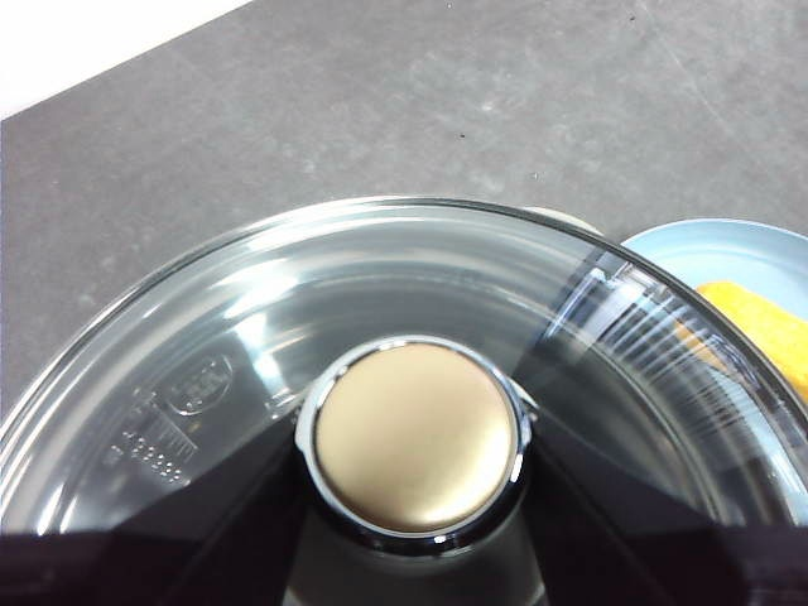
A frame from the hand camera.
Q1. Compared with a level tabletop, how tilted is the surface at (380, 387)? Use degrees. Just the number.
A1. 4

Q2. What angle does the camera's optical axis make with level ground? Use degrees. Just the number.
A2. 57

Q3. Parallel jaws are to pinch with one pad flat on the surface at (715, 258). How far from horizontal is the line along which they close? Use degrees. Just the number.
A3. 79

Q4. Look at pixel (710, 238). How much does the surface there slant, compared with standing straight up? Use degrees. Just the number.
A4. 48

